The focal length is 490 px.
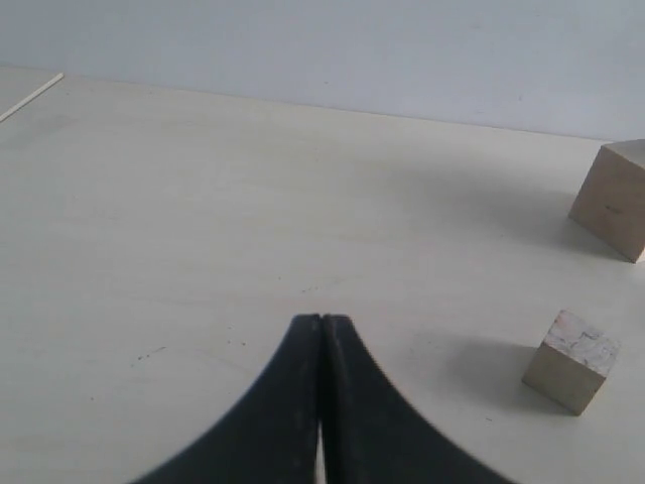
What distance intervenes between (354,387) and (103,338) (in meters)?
0.28

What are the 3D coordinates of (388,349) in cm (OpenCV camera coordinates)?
(4.6, 8.8, 33.8)

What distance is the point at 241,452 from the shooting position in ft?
0.21

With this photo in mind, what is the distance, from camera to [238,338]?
13.12 inches

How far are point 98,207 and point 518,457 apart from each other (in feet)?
1.21

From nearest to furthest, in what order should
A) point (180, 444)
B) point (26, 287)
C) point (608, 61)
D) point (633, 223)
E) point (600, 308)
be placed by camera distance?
1. point (180, 444)
2. point (26, 287)
3. point (600, 308)
4. point (633, 223)
5. point (608, 61)

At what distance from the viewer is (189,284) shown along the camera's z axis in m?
0.37

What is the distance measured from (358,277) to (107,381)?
19.0 cm

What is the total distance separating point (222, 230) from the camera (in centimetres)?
42.5

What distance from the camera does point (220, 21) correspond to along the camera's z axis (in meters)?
0.60

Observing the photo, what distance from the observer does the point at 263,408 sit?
77 mm

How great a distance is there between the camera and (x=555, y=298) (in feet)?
1.31

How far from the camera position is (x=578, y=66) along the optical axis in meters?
0.61

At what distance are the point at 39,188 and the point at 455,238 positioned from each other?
37.6 centimetres

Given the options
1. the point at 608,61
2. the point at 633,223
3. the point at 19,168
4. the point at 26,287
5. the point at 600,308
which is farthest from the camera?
the point at 608,61

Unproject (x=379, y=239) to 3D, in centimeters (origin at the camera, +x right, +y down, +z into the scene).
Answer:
(5.2, 1.8, 43.7)

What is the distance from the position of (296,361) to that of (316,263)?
1.019 feet

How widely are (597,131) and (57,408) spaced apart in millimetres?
678

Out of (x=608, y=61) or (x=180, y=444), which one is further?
(x=608, y=61)

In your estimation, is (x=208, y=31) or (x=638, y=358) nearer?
(x=638, y=358)

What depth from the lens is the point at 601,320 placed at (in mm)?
383

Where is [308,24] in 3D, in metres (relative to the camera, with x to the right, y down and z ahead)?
(-0.014, -0.234, 0.600)

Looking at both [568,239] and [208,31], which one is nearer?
[568,239]
